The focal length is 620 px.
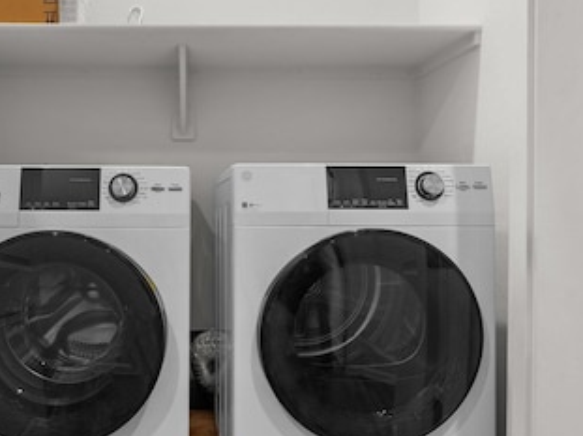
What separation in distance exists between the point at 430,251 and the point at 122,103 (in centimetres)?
120

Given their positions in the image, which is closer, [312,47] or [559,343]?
[559,343]

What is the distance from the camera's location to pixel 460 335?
1.45 meters

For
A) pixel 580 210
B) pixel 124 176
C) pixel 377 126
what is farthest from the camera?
pixel 377 126

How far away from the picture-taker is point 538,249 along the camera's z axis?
125 centimetres

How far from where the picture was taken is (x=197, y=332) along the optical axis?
210 centimetres

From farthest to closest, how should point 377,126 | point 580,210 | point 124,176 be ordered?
1. point 377,126
2. point 124,176
3. point 580,210

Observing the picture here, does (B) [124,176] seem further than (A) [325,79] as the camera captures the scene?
No

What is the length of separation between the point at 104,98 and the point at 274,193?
3.28 feet

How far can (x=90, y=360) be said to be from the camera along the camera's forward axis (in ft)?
4.32

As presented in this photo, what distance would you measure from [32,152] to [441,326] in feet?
4.74

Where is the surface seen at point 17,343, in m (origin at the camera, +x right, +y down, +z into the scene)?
(-0.60, 0.28, 1.29)

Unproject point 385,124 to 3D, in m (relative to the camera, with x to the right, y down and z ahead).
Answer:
(0.31, -0.33, 2.24)

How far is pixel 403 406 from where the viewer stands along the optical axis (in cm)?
142

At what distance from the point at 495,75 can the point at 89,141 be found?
1.28 m

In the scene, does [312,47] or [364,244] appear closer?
[364,244]

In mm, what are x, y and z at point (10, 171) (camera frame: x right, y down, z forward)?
(-630, -105, 1315)

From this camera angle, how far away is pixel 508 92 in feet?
5.11

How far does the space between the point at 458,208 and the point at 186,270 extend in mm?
614

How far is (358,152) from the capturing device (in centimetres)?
224

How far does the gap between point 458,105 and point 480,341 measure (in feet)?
2.43

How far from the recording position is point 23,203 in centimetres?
130

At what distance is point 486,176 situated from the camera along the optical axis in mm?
1474
